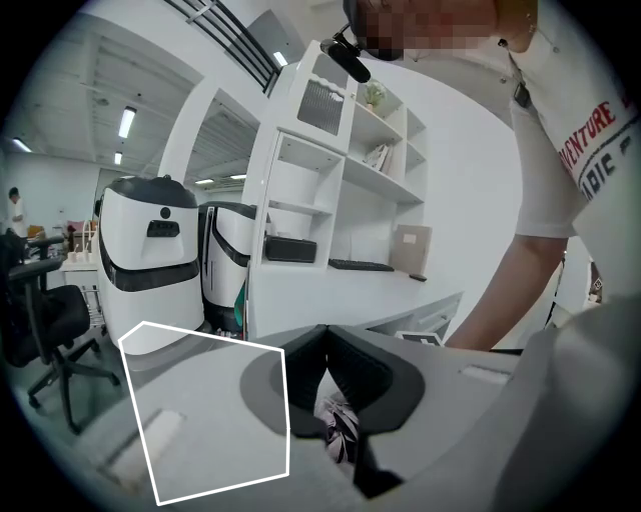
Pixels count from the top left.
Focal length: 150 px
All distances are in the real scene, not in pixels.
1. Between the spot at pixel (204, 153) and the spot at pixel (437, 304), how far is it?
around 4.574 m
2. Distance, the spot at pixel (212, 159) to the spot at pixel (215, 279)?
around 3.746 m
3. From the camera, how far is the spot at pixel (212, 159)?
around 2.938 m
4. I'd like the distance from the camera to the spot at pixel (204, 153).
around 2.588 m
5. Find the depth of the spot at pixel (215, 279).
around 1.031 m
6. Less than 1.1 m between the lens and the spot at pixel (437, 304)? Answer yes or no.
yes
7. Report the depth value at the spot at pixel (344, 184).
around 1.037 m
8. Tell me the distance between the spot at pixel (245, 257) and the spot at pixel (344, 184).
around 0.920 m
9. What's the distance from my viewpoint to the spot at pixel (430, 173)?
around 0.820 m
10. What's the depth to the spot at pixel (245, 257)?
around 1.070 m
